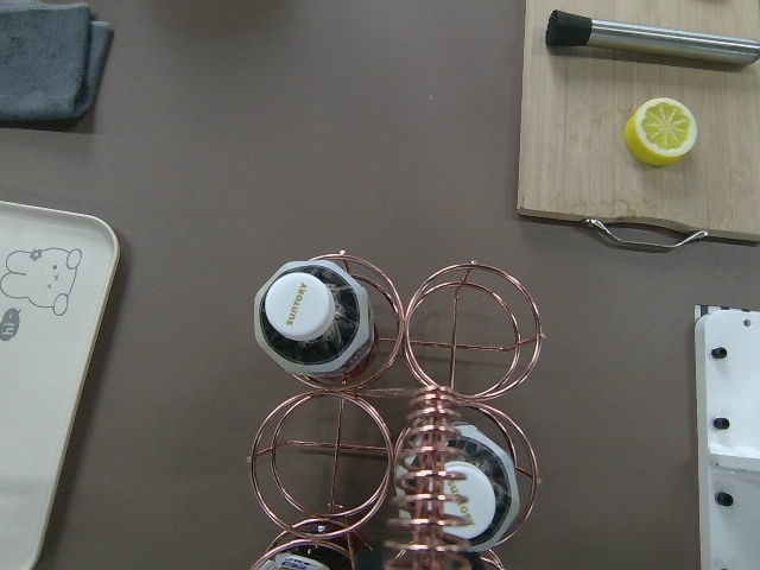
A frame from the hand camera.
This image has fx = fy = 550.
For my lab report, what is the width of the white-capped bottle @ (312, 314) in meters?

0.07

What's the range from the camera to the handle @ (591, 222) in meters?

0.51

